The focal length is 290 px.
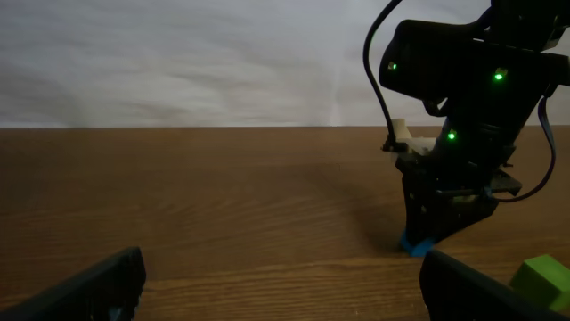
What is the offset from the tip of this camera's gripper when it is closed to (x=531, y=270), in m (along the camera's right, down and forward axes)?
(0.195, 0.049, 0.124)

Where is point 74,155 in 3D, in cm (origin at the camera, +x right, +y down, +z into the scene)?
(-34.5, -0.9, 48.4)

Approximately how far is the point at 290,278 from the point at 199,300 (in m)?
0.093

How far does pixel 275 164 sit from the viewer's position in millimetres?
505

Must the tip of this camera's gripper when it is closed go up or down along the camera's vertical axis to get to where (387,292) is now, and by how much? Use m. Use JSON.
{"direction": "down", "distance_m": 0.099}

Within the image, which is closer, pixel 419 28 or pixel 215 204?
pixel 419 28

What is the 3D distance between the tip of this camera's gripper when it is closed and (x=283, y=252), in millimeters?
246

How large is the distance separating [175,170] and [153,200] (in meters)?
0.078

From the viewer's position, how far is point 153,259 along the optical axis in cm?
31.1

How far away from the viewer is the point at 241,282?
11.61 inches

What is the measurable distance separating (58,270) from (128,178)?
17.0 centimetres

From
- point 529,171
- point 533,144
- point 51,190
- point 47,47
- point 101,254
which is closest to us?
point 101,254

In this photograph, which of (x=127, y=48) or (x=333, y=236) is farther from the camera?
(x=127, y=48)

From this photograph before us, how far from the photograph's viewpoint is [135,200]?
15.52 inches

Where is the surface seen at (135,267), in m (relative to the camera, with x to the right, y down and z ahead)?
(-0.047, 0.035, 0.094)

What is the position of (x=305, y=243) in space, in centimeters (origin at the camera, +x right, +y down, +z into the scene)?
(3.3, 9.9, 34.8)

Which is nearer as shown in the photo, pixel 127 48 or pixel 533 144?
pixel 127 48

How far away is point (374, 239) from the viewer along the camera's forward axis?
0.362 metres

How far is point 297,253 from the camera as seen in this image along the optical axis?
33.2 cm

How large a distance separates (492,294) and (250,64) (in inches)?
22.45

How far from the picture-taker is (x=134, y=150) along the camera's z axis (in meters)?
0.515

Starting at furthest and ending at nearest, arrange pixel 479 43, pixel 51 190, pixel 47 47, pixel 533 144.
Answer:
pixel 533 144 > pixel 47 47 > pixel 51 190 > pixel 479 43

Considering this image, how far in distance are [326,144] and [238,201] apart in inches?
10.05

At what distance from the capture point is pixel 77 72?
1.737ft

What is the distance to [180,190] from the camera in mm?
422

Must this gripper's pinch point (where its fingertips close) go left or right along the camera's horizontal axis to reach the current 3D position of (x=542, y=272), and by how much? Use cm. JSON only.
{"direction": "right", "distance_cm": 19.9}

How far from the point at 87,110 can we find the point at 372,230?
568 millimetres
